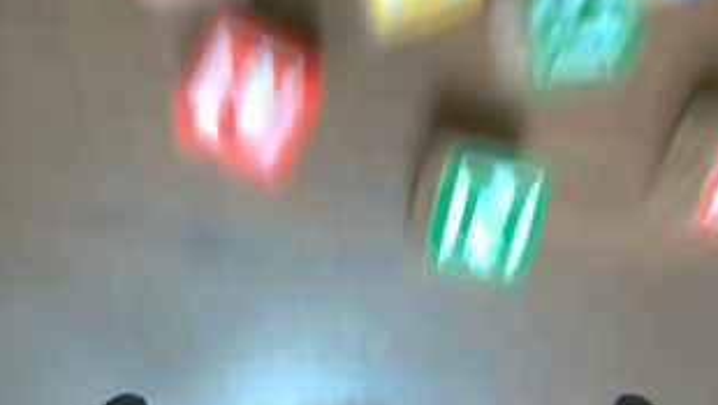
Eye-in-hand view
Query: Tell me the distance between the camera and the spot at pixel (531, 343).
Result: 9.2 inches
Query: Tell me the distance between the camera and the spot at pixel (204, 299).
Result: 8.7 inches
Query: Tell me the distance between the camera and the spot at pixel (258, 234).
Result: 8.6 inches
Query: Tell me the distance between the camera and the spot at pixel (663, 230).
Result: 9.0 inches
